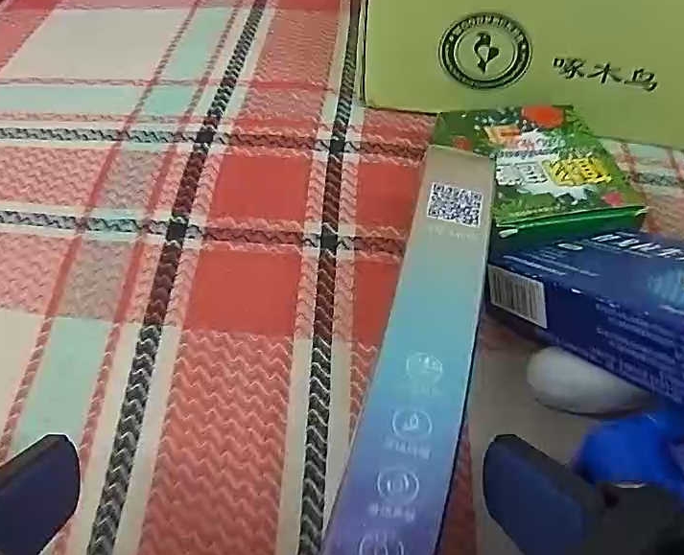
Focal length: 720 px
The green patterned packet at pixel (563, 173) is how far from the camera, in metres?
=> 0.236 metres
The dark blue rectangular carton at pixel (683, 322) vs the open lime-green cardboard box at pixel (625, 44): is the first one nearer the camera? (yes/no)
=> Yes
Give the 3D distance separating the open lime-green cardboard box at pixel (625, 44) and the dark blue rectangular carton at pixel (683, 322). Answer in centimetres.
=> 16.2 centimetres
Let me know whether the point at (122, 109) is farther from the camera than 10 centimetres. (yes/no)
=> Yes
